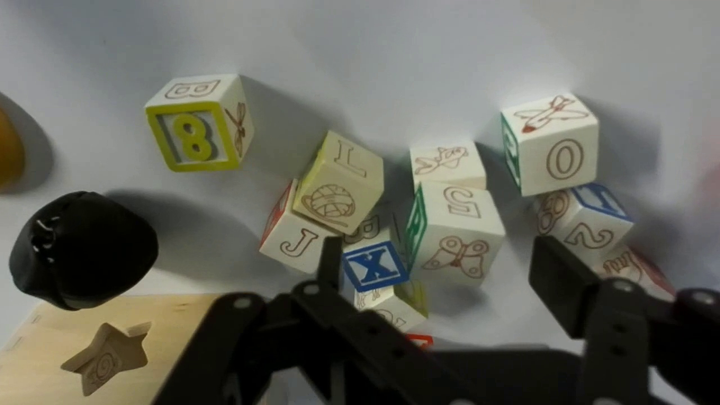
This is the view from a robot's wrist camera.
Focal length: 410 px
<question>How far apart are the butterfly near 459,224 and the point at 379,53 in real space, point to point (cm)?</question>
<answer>8.0 cm.</answer>
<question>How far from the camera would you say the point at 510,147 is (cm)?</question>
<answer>18.0 cm.</answer>
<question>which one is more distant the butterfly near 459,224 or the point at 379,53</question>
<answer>The point at 379,53.</answer>
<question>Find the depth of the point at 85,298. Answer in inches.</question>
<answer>7.8 in.</answer>
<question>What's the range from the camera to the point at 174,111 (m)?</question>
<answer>0.158 m.</answer>
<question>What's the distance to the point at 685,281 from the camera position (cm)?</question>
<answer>24.9 cm.</answer>
